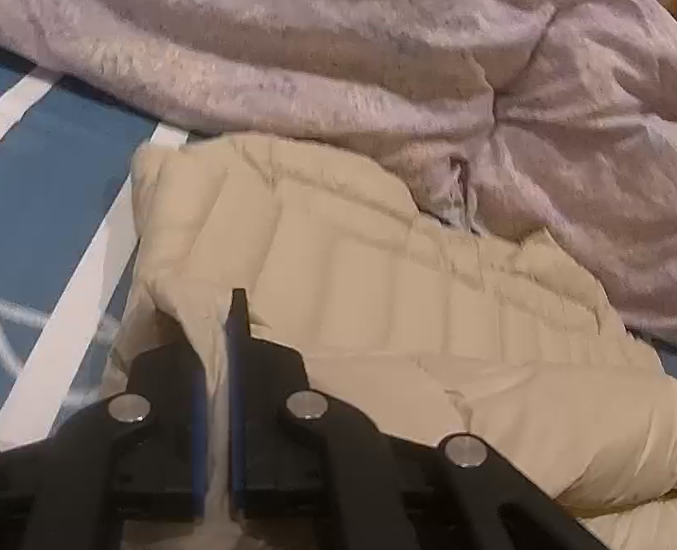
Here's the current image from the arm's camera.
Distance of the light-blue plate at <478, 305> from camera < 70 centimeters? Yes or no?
No light-blue plate in view, so I can't say.

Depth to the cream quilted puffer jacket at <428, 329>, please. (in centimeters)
34.7 centimeters

